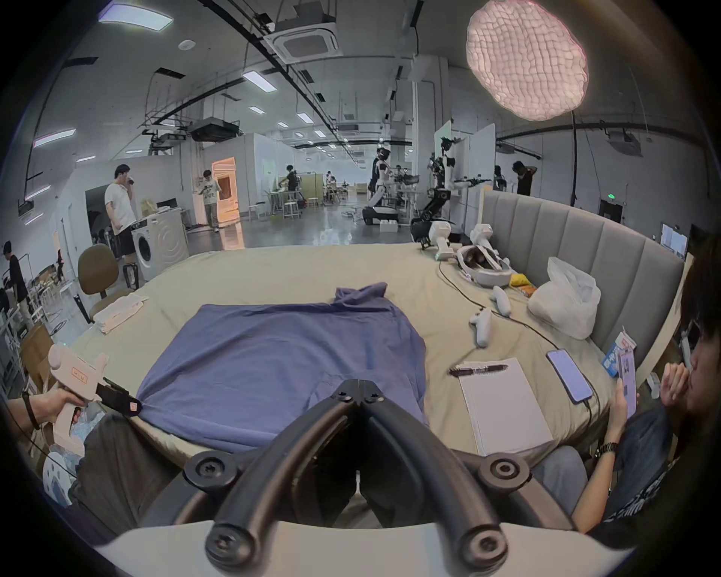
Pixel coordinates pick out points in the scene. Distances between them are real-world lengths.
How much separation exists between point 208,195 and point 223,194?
2.274 feet

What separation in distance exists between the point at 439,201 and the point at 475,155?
42.46 inches

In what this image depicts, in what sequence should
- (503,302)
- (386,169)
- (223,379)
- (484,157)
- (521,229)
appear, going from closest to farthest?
1. (223,379)
2. (503,302)
3. (521,229)
4. (484,157)
5. (386,169)

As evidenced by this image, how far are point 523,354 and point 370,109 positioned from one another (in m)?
8.443

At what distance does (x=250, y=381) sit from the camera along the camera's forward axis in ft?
1.182

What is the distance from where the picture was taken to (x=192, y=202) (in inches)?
208.66

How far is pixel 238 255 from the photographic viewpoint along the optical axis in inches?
43.54

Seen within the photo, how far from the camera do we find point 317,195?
647.6 centimetres

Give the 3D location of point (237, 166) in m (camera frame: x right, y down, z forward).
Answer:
(-4.093, -4.066, 5.584)

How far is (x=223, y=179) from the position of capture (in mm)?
5799

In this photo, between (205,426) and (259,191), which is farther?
(259,191)

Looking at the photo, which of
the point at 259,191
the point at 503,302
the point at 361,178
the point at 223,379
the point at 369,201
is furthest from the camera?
the point at 361,178

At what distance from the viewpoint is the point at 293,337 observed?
0.488 m

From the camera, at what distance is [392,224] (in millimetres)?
3575

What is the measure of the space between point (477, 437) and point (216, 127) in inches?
310.84

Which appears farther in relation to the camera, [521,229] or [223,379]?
[521,229]

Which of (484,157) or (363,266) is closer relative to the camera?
(363,266)

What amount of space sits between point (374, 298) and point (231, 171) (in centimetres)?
783.4

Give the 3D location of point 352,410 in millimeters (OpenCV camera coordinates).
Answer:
(-4, 53, 84)

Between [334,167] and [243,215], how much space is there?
351.6cm

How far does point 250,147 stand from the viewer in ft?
17.437

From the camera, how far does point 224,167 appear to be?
5589 mm

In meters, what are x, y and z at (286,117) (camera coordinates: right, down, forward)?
(-2.545, -5.896, 5.482)
